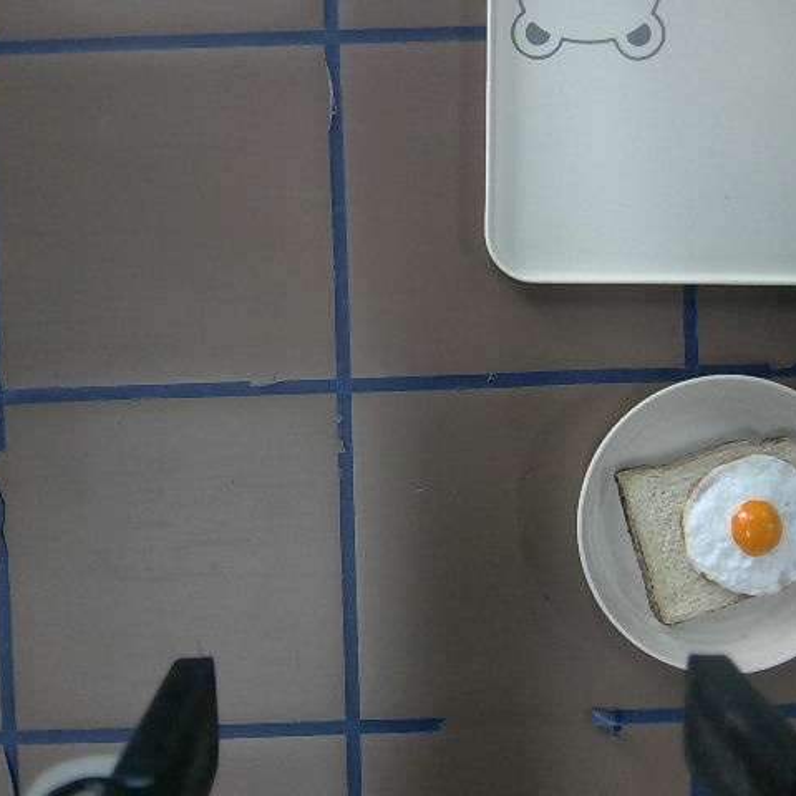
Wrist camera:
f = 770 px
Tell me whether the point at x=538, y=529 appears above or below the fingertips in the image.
above

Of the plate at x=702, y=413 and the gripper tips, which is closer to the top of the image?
the plate at x=702, y=413

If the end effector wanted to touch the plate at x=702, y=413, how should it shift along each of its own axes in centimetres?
right by 20.0 cm; up by 0.8 cm; forward by 36.6 cm

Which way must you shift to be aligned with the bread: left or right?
right

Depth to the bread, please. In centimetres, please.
51.0 cm

